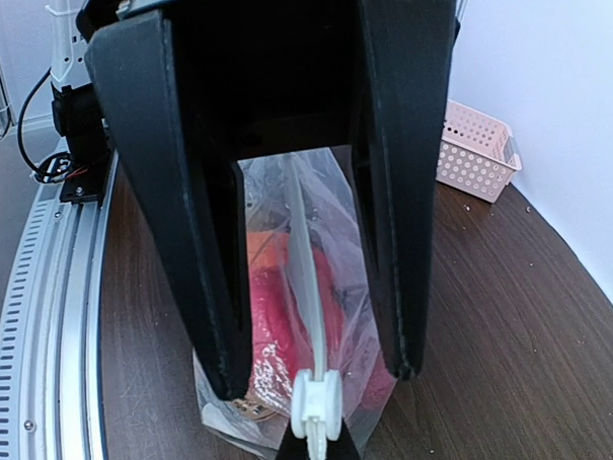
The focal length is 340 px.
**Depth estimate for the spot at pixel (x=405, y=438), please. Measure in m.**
Depth: 0.259 m.

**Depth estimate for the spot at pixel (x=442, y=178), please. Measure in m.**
Depth: 0.540 m.

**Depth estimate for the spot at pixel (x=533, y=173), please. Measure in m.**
Depth: 0.574 m.

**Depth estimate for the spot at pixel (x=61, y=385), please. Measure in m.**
Depth: 0.240 m.

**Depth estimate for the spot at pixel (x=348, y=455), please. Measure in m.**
Depth: 0.063 m.

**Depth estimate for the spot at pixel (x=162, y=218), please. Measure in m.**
Depth: 0.055 m.

